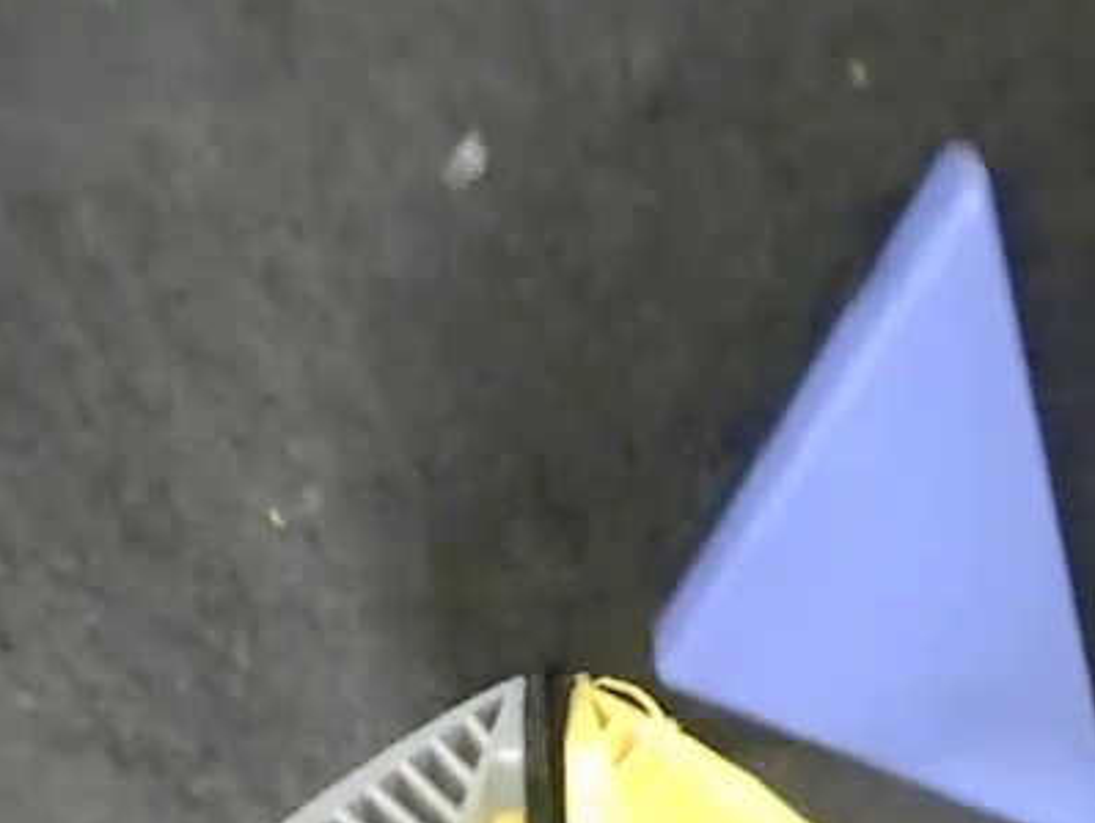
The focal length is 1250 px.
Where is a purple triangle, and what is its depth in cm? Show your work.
Location: (923, 546)
Edge pixels: (689, 570), (1051, 498)
Size in pixels = √((1051 − 689)² + (570 − 498)²) = 369 px
Real size ≈ 3.1 cm
Depth = focal length × real size ÷ size in pixels = 1250 × 3.1 ÷ 369 = 10.5 cm
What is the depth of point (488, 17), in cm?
8.7
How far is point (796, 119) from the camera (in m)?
0.091
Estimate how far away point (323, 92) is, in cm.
9.0
